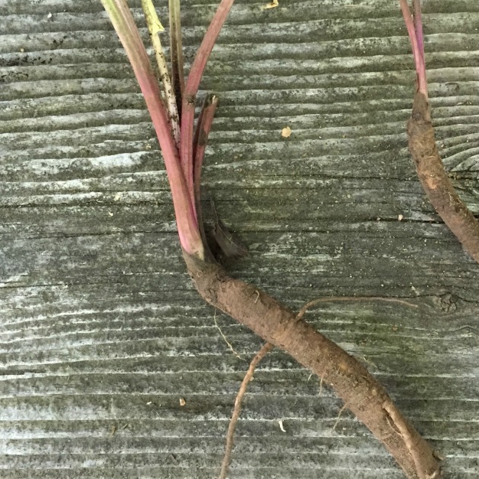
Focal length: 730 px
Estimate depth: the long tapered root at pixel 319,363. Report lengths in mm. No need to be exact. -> The long tapered root at pixel 319,363 lies at roughly 200 mm from the camera.
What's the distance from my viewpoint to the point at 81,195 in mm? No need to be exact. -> The depth at the point at 81,195 is 211 mm.
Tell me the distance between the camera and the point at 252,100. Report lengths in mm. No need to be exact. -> The camera is separated from the point at 252,100 by 213 mm.
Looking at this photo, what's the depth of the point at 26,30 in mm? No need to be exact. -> The range from the camera to the point at 26,30 is 215 mm.
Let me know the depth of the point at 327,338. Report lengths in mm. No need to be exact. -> The point at 327,338 is at a depth of 204 mm.
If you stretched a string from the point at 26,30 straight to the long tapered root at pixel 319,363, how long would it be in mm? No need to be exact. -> Taking depth into account, the point at 26,30 and the long tapered root at pixel 319,363 are 129 mm apart.
